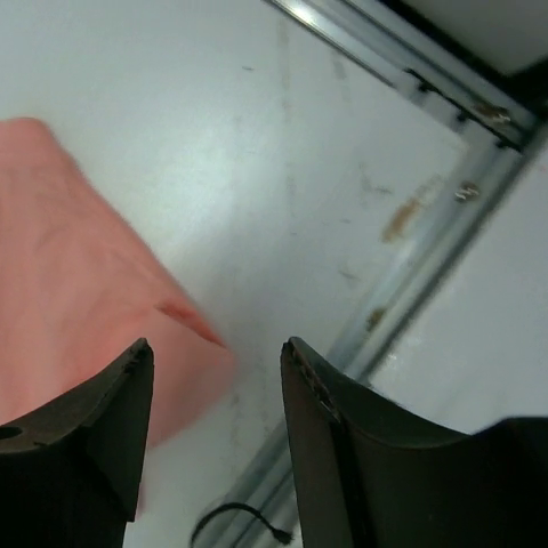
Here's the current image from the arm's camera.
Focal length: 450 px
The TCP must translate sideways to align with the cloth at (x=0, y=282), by 12.7 cm to the left.
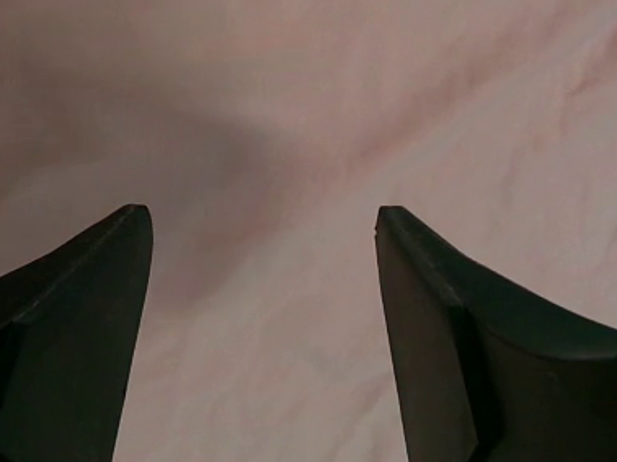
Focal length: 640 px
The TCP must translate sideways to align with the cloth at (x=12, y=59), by 5.9 cm to the left.
